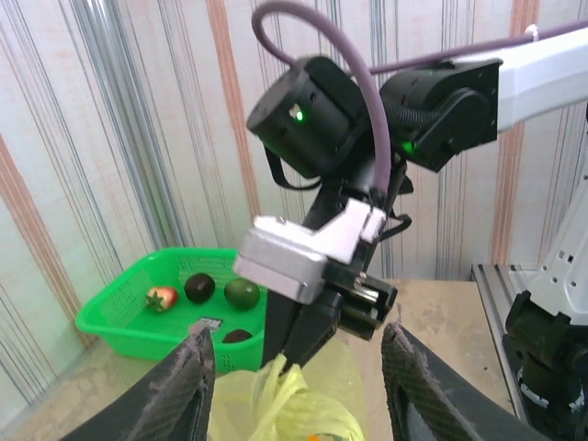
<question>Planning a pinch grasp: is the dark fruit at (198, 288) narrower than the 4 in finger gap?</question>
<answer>yep</answer>
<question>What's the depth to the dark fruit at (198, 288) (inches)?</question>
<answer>About 28.9 in.</answer>
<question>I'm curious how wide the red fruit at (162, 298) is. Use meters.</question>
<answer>About 0.064 m.</answer>
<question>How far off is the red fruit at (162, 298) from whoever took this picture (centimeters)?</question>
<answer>It's 73.1 cm away.</answer>
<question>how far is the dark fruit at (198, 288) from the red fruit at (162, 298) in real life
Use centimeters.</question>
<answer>Best guess: 7.7 cm.</answer>
